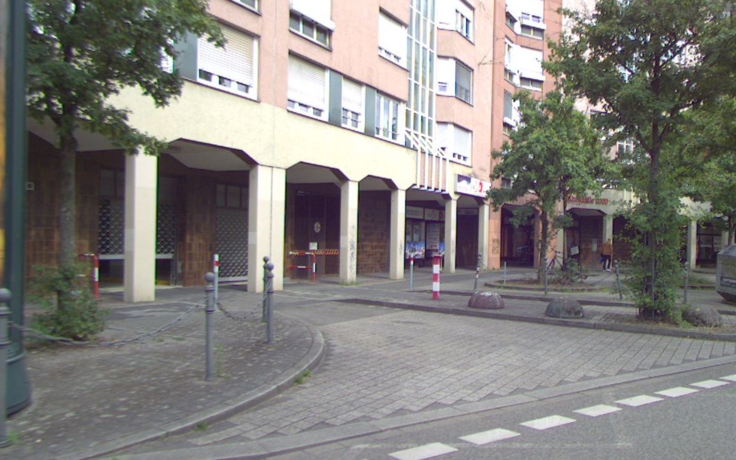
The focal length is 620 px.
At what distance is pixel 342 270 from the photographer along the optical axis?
19710mm

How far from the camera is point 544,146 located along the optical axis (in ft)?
58.4

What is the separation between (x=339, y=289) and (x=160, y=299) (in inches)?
209

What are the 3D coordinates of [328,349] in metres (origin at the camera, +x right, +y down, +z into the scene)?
(-0.54, 1.58, 8.64)

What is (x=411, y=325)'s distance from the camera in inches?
437

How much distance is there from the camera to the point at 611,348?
9014 millimetres

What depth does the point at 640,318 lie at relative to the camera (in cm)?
1146

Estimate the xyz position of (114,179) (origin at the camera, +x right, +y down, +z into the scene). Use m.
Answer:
(-6.11, -1.18, 16.02)

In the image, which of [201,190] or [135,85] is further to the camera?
[201,190]

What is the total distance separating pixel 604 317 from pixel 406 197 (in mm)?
16205

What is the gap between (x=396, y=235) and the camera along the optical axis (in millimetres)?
22350

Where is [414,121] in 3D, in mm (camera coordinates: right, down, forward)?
(1832, -4039, 24283)

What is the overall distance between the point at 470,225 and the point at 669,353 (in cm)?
2521

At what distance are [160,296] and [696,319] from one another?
11.3 m

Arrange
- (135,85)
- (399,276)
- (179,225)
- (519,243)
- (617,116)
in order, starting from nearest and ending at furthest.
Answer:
(135,85), (617,116), (179,225), (399,276), (519,243)

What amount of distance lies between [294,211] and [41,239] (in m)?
8.40

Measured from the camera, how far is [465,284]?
2026 centimetres

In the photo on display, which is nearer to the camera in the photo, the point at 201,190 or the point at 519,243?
the point at 201,190

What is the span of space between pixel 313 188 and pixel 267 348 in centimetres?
1443

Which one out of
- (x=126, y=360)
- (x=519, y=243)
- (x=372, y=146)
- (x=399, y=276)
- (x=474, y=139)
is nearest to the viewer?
(x=126, y=360)

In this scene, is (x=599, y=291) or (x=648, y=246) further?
(x=599, y=291)

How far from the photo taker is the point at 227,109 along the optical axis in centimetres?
1528

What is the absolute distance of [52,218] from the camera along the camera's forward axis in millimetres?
14391
